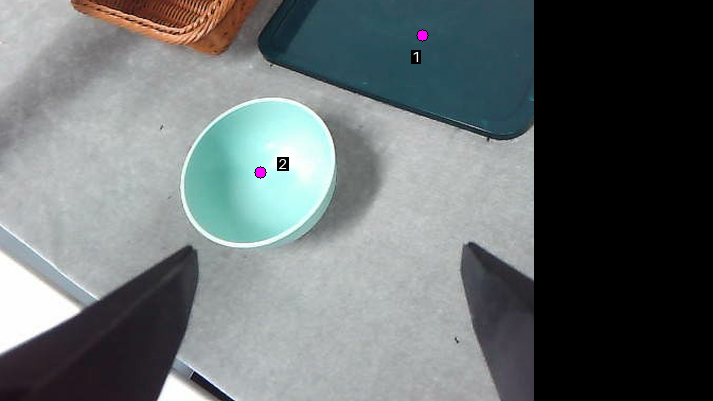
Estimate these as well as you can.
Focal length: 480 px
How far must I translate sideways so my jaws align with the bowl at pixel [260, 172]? 60 mm left
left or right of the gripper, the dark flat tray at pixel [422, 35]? Right
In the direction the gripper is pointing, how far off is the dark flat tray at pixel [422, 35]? 334 mm
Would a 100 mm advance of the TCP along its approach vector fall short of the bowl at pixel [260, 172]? Yes
